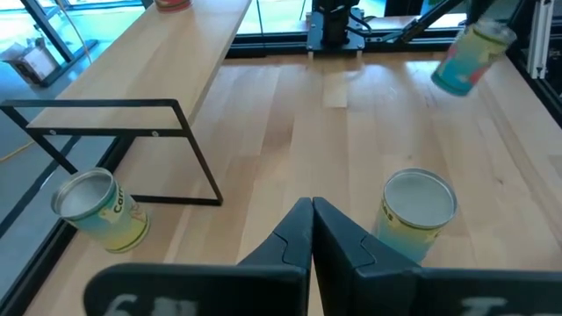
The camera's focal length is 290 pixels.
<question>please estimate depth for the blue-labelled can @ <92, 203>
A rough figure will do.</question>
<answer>Approx. 32 cm</answer>
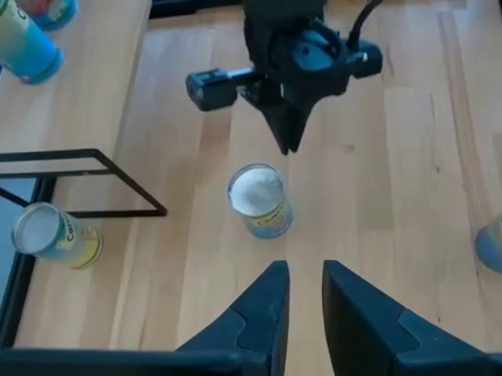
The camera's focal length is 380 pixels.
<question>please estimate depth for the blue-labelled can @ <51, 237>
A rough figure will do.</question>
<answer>Approx. 46 cm</answer>
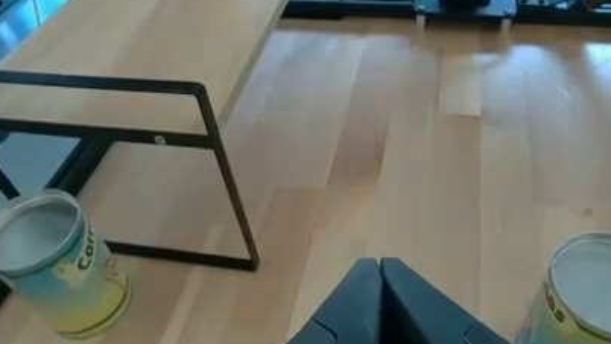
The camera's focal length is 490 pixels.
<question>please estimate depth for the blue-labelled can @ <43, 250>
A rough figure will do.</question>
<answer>Approx. 33 cm</answer>
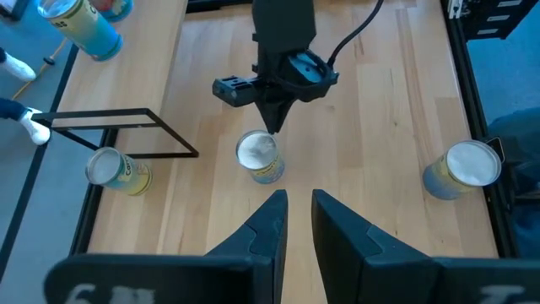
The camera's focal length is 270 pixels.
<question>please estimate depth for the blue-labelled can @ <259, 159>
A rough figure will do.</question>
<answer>Approx. 42 cm</answer>
